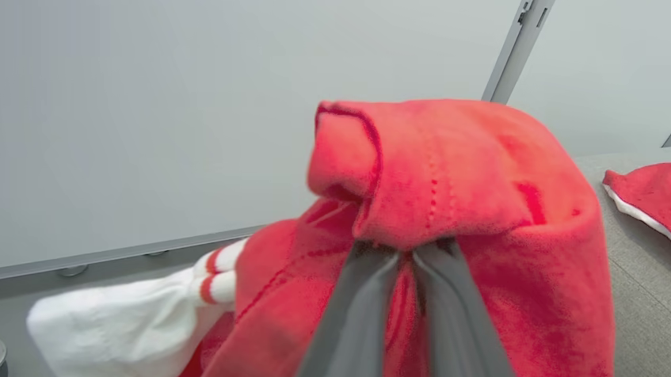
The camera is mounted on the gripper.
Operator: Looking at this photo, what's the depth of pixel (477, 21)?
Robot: 580 mm.
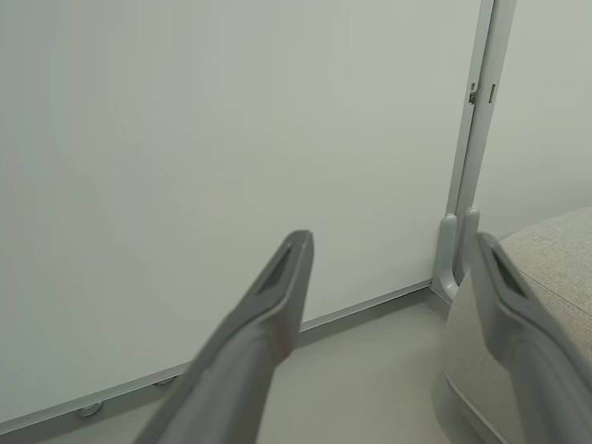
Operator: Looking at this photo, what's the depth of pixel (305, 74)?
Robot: 529 mm.
